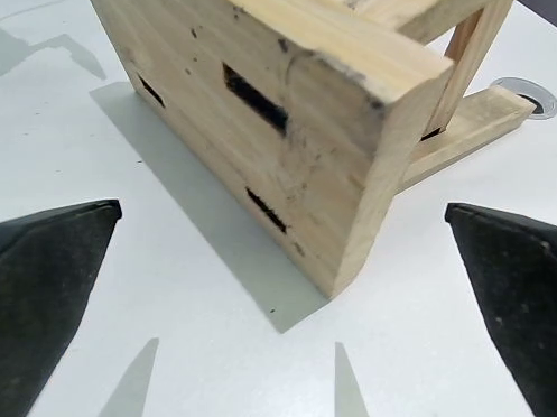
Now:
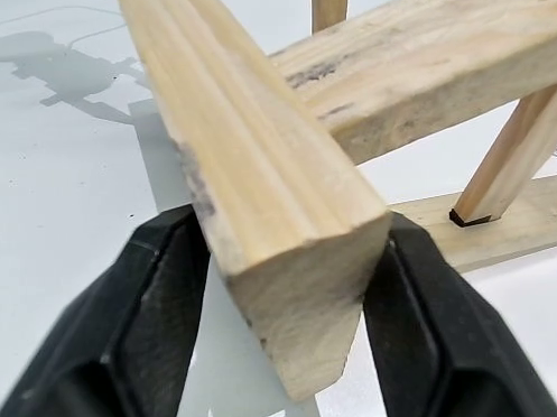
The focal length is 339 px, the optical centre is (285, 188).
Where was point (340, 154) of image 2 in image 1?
moved
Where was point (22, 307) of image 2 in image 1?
hidden
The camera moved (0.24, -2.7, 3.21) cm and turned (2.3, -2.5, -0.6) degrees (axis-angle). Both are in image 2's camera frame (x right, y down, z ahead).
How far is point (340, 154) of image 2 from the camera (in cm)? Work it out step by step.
Match in image 1: it moved, so can't triangulate
Depth ~ 6.8 cm
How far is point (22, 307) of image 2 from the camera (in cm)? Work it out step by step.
Match in image 1: hidden, so can't triangulate
Depth ~ 17.3 cm
